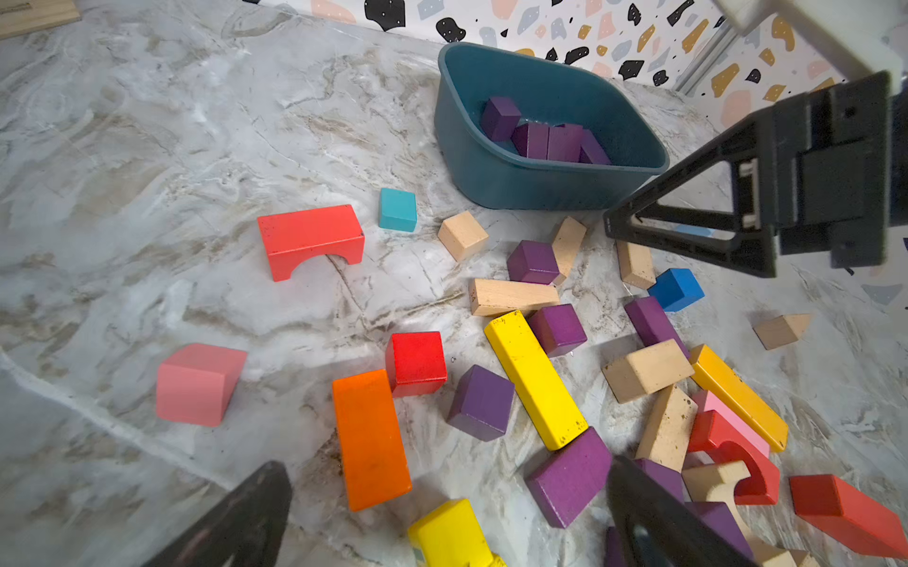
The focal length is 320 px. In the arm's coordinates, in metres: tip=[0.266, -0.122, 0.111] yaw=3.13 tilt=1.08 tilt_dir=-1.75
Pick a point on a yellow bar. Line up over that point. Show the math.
Yellow bar: pixel (559, 422)
Spot straight below the gripper: (405, 487)
Error right in the picture ≈ 0.101 m
Error up in the picture ≈ 0.037 m
Picture right, in the arm's axes = (cos(yaw), sin(yaw)) = (cos(3.13), sin(3.13)) = (-1.000, 0.012)
Picture up, in the arm's axes = (-sin(yaw), cos(yaw)) = (-0.012, -1.000)
Move = error right · picture right + error up · picture up = 0.101 · (-1.000, 0.012) + 0.037 · (-0.012, -1.000) = (-0.101, -0.036) m
New position = tip + move = (0.266, -0.122) + (-0.101, -0.036) = (0.165, -0.158) m
Length of the move = √((-0.101)² + (-0.036)²) = 0.107 m
Already lined up (within 0.02 m)? 0.107 ≥ 0.02, so no
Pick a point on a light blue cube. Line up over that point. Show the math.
Light blue cube: pixel (398, 201)
Spot straight below the gripper: (405, 487)
Error right in the picture ≈ -0.018 m
Error up in the picture ≈ 0.183 m
Picture right, in the arm's axes = (cos(yaw), sin(yaw)) = (cos(3.13), sin(3.13)) = (-1.000, 0.012)
Picture up, in the arm's axes = (-sin(yaw), cos(yaw)) = (-0.012, -1.000)
Move = error right · picture right + error up · picture up = -0.018 · (-1.000, 0.012) + 0.183 · (-0.012, -1.000) = (0.016, -0.183) m
New position = tip + move = (0.266, -0.122) + (0.016, -0.183) = (0.282, -0.305) m
Length of the move = √(0.016² + (-0.183)²) = 0.184 m
Already lined up (within 0.02 m)? 0.184 ≥ 0.02, so no
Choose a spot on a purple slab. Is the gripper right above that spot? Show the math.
Purple slab: pixel (565, 483)
Spot straight below the gripper: (405, 487)
Error right in the picture ≈ 0.099 m
Error up in the picture ≈ 0.005 m
Picture right, in the arm's axes = (cos(yaw), sin(yaw)) = (cos(3.13), sin(3.13)) = (-1.000, 0.012)
Picture up, in the arm's axes = (-sin(yaw), cos(yaw)) = (-0.012, -1.000)
Move = error right · picture right + error up · picture up = 0.099 · (-1.000, 0.012) + 0.005 · (-0.012, -1.000) = (-0.099, -0.004) m
New position = tip + move = (0.266, -0.122) + (-0.099, -0.004) = (0.167, -0.126) m
Length of the move = √((-0.099)² + (-0.004)²) = 0.099 m
Lined up (within 0.02 m)? 0.099 ≥ 0.02, so no
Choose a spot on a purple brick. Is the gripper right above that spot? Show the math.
Purple brick: pixel (556, 325)
Spot straight below the gripper: (405, 487)
Error right in the picture ≈ 0.099 m
Error up in the picture ≈ 0.094 m
Picture right, in the arm's axes = (cos(yaw), sin(yaw)) = (cos(3.13), sin(3.13)) = (-1.000, 0.012)
Picture up, in the arm's axes = (-sin(yaw), cos(yaw)) = (-0.012, -1.000)
Move = error right · picture right + error up · picture up = 0.099 · (-1.000, 0.012) + 0.094 · (-0.012, -1.000) = (-0.100, -0.093) m
New position = tip + move = (0.266, -0.122) + (-0.100, -0.093) = (0.166, -0.215) m
Length of the move = √((-0.100)² + (-0.093)²) = 0.137 m
Lined up (within 0.02 m)? 0.137 ≥ 0.02, so no
